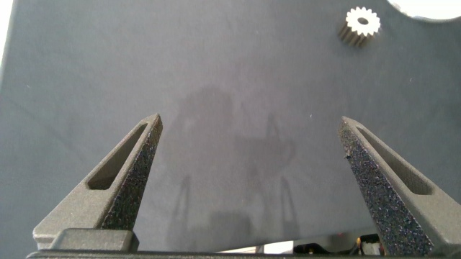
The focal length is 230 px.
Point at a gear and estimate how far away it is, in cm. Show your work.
Position in the image: (361, 28)
Edges: (346, 21), (375, 34)
Apparent span = sqrt((375 - 346)**2 + (34 - 21)**2) = 32 px
True span ~ 3.8 cm
Distance from the camera = focal length * true span / apparent span = 230 * 3.8 / 32 = 27.3 cm
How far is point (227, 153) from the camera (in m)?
0.255
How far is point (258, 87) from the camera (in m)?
0.281
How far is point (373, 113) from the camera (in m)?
0.277
